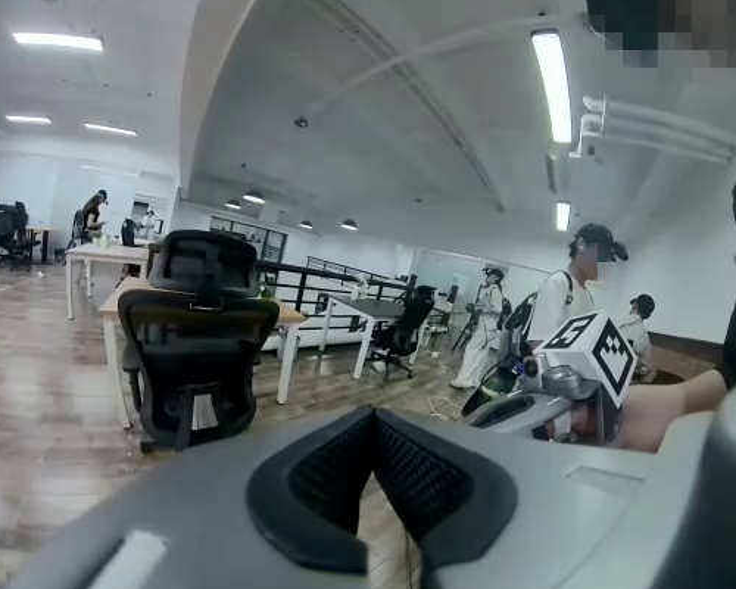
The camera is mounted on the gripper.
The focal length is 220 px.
Is the point at (454, 352) nearer than 8 m to the camera or not? Answer yes or no.
Yes.
camera to the point at (368, 496) distance pls
Answer in meters.
Roughly 1.01 m.
The wood-topped desk near (287, 317) is how far from the camera? Answer in meters. Write 'none' for anything that's not in the picture.
Roughly 1.47 m.
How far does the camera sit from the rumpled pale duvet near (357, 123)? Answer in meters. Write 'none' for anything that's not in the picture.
none
